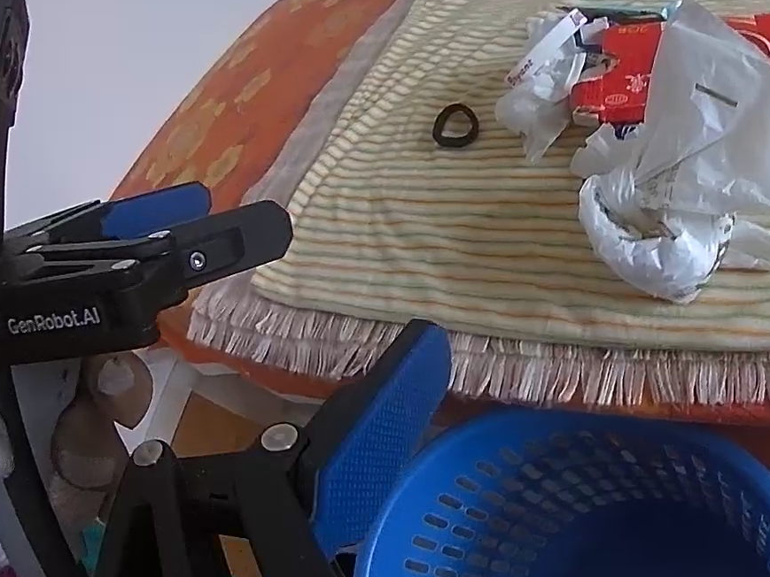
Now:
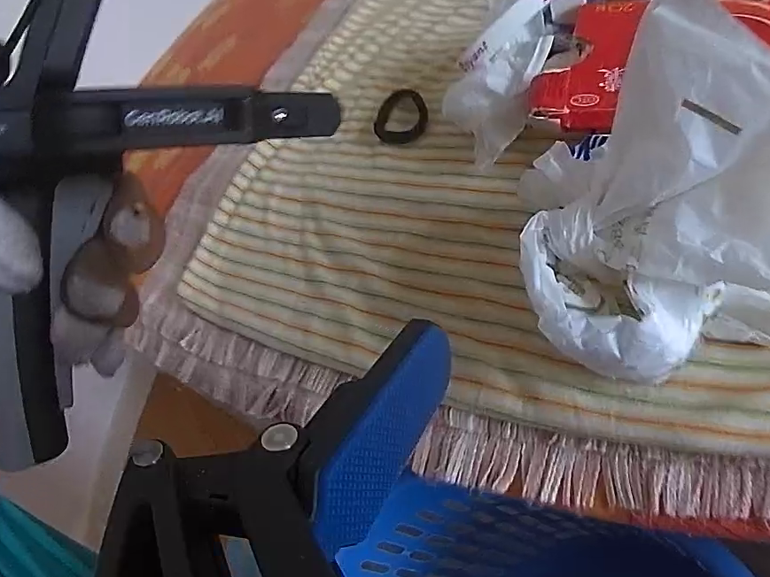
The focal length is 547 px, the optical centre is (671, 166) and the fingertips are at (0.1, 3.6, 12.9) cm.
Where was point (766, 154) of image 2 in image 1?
[756, 119]
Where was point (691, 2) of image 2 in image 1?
[698, 17]
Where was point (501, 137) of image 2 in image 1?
[549, 133]
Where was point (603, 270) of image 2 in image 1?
[643, 216]
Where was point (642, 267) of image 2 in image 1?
[673, 204]
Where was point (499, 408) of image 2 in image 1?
[562, 333]
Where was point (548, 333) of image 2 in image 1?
[606, 256]
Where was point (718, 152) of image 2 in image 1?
[722, 120]
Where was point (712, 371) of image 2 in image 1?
[728, 292]
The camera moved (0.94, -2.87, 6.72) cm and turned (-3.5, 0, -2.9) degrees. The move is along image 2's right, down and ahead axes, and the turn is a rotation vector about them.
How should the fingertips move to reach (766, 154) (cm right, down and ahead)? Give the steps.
In image 1: (756, 119)
Lens distortion: small
With the camera's turn undone = (756, 119) rotated by (3.5, 0, 2.9) degrees = (760, 90)
Disparity in y = 90 - 154 = -64 px
Pixels from centre = 90 - 166 = -76 px
Depth = (focal length * move down - pixels from centre * move ahead) / disparity = (547 * (-2.87) - (-76) * 6.72) / (-64) = (-1569.89 - (-510.72)) / (-64) = -1059.17 / (-64) = 16.5 cm
Right of the camera = (x - centre x) * depth / focal length = (766 - 671) * 16.5 / 547 = 2.9 cm
Down from the camera = (y - centre y) * depth / focal length = (154 - 166) * 16.5 / 547 = -0.4 cm
Offset = (right, down, depth) - fingertips = (2.9, -0.4, 16.5) - (0.1, 3.6, 12.9) = (2.8, -4.0, 3.6) cm
Between the fingers? no
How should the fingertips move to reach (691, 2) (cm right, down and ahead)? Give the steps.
In image 1: (698, 17)
Lens distortion: small
With the camera's turn undone = (698, 17) rotated by (3.5, 0, 2.9) degrees = (707, -18)
Disparity in y = -18 - 2 = -20 px
Pixels from centre = -18 - 166 = -184 px
Depth = (focal length * move down - pixels from centre * move ahead) / disparity = (547 * (-2.87) - (-184) * 6.72) / (-20) = (-1569.89 - (-1236.48)) / (-20) = -333.41 / (-20) = 16.7 cm
Right of the camera: about 0.6 cm
Down from the camera: about -5.2 cm
Offset = (right, down, depth) - fingertips = (0.6, -5.2, 16.7) - (0.1, 3.6, 12.9) = (0.5, -8.8, 3.8) cm
Between the fingers? no
